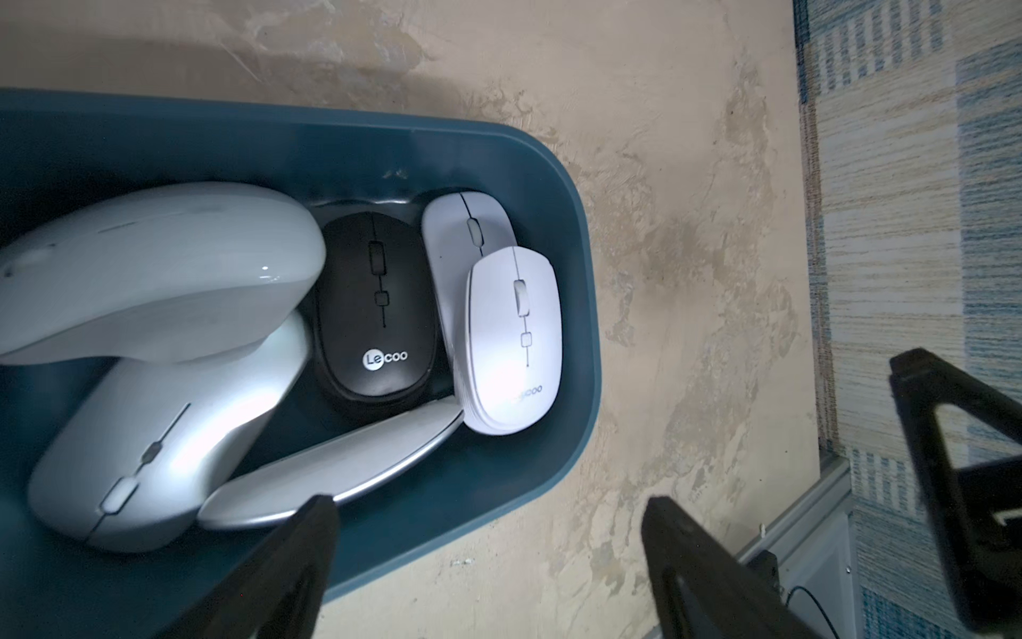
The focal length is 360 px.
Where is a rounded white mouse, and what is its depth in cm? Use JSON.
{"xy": [509, 353], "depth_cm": 18.1}
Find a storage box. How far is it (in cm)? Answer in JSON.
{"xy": [87, 149], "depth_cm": 11.2}
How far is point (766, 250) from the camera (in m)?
0.38
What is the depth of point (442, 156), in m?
0.17
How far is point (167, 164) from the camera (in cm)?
12.7
